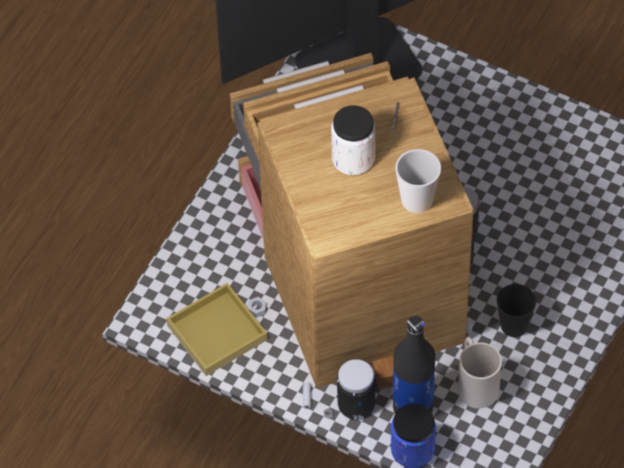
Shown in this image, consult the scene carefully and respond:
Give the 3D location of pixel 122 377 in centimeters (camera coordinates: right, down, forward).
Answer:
(-41.9, 31.7, 642.8)

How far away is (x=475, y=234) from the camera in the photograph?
18.325 feet

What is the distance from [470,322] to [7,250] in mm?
1518

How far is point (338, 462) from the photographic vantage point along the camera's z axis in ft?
20.685

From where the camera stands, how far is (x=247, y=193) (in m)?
5.631

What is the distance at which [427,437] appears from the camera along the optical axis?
17.275ft

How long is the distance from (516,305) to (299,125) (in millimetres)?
597

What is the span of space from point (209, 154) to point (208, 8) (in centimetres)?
42.2

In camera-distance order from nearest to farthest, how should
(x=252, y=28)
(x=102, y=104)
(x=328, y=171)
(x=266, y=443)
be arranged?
(x=328, y=171), (x=252, y=28), (x=266, y=443), (x=102, y=104)

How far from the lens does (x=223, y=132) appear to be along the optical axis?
6.778m

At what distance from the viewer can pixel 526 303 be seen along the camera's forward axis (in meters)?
5.470

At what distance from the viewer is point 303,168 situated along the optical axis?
5.154 meters

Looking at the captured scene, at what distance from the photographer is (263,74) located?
6867mm

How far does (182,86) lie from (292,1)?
53.01 inches

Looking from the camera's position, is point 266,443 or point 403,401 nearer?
point 403,401

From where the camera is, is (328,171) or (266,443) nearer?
(328,171)

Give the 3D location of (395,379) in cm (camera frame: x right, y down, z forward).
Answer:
(15.2, 26.5, 529.7)

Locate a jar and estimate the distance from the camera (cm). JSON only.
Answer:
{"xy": [356, 389], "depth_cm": 530.2}
